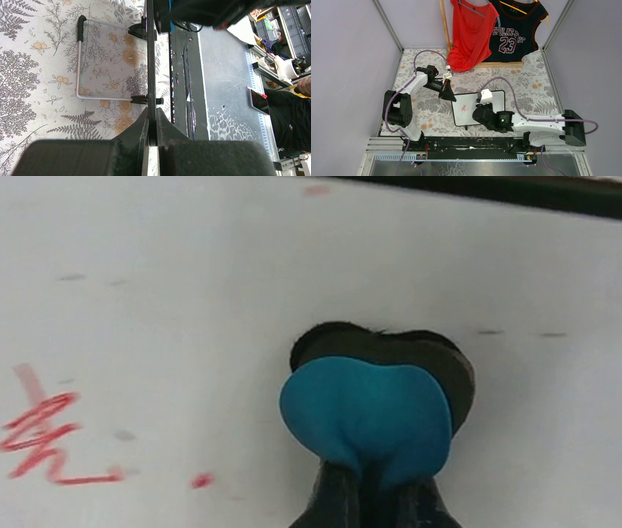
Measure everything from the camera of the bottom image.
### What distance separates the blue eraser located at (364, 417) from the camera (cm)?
About 11.9 centimeters from the camera.

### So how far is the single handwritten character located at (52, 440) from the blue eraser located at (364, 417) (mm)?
Close to 103 millimeters.

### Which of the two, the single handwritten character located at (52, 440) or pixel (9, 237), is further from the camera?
The single handwritten character located at (52, 440).

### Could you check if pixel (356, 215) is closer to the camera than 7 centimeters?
no

